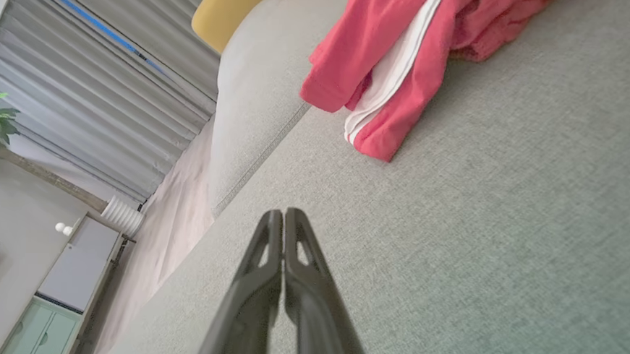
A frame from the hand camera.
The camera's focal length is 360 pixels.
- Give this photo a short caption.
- Gripper over a sofa with red fabric
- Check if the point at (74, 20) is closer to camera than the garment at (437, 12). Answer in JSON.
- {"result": false}
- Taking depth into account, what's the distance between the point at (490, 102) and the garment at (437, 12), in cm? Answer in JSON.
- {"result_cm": 6.0}
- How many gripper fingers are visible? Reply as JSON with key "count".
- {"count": 2}
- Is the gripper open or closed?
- The gripper is closed, with its fingertips together.
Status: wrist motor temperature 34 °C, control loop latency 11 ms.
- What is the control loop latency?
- The control loop latency is 11 ms.
